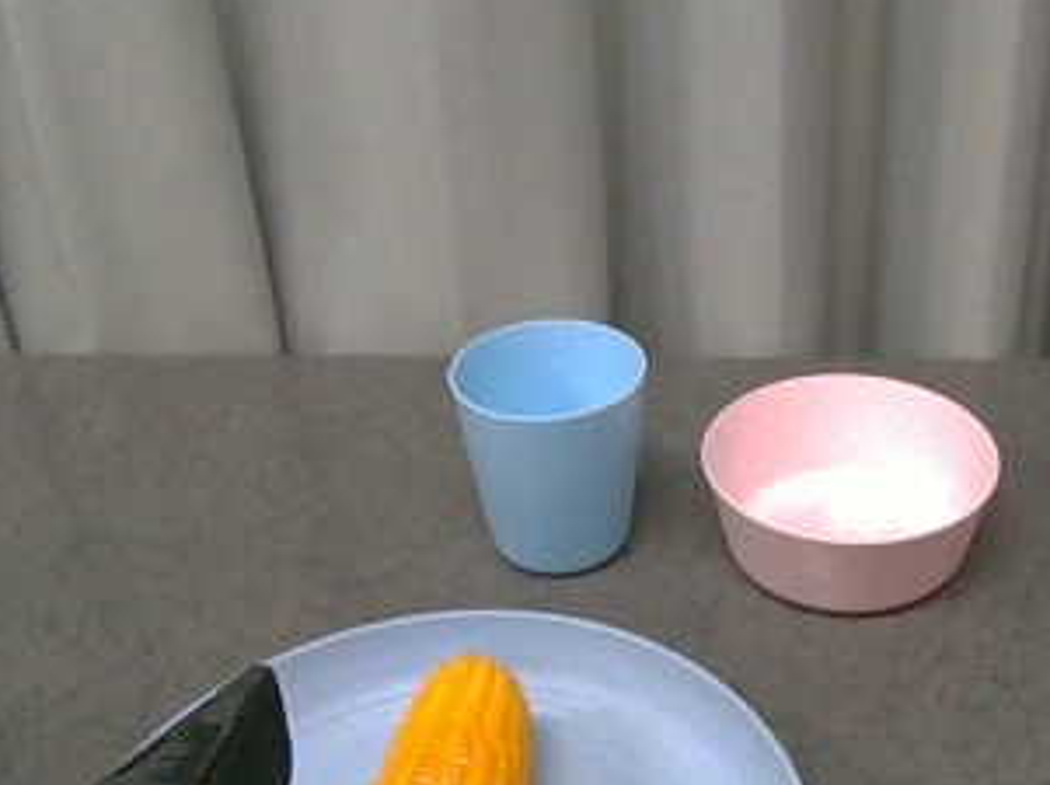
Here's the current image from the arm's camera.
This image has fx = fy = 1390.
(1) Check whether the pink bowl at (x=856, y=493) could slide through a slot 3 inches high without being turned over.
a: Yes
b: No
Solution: a
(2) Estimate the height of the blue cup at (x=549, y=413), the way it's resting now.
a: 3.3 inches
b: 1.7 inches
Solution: a
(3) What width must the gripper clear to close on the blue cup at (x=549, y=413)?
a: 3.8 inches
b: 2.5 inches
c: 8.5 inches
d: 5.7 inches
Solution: b
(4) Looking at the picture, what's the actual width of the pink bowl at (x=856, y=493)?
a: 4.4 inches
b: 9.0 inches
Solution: a
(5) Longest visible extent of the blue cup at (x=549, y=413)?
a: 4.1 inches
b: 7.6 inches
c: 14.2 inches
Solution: a
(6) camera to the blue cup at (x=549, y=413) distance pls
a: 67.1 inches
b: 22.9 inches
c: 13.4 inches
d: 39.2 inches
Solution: b
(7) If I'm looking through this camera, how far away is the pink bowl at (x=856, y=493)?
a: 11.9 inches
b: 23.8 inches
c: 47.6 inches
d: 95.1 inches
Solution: b
